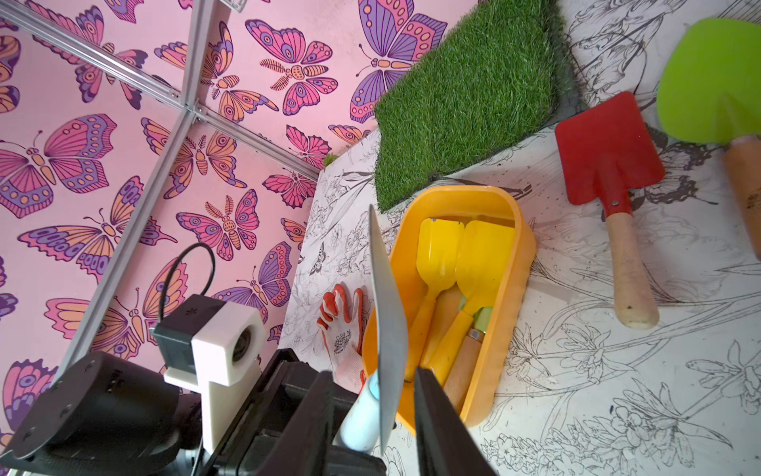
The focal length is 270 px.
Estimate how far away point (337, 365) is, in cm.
46.3
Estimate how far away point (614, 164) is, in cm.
24.5
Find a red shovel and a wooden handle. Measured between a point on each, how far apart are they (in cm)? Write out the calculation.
Red shovel: pixel (608, 156), depth ≈ 25.0 cm
Wooden handle: pixel (635, 306), depth ≈ 18.1 cm
Offset across the image ≈ 12.1 cm
Depth offset = 25.0 - 18.1 = 6.9 cm
Distance = √(offset across the image² + depth offset²) = √(12.1² + 6.9²) = 13.9 cm
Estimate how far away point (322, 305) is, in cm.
56.0
